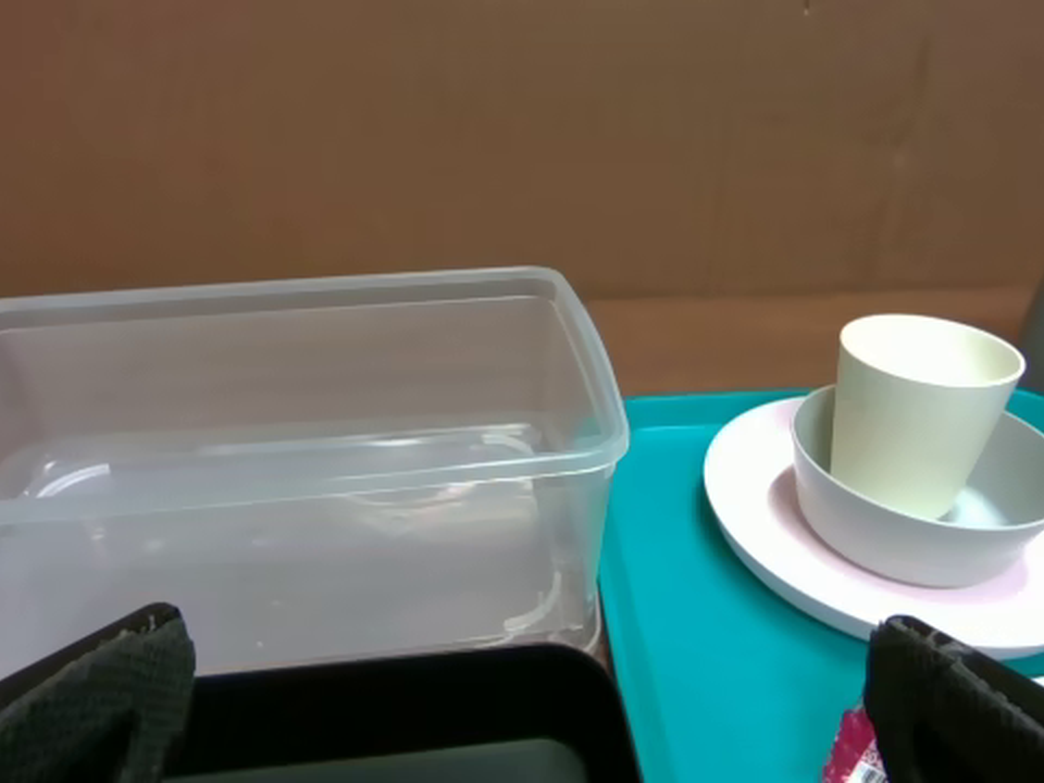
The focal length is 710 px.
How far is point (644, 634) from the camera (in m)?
0.292
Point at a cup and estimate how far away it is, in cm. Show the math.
Position in the image: (895, 433)
Edges: (838, 377), (986, 441)
Size in the image = √((986 − 838)² + (441 − 377)²) = 161 px
Real size ≈ 6.9 cm
Distance from the camera = focal length × real size ÷ size in the image = 710 × 6.9 ÷ 161 = 30.4 cm
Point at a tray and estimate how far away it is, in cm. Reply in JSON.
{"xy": [740, 677], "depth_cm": 27.3}
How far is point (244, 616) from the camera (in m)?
0.285
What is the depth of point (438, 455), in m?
0.407
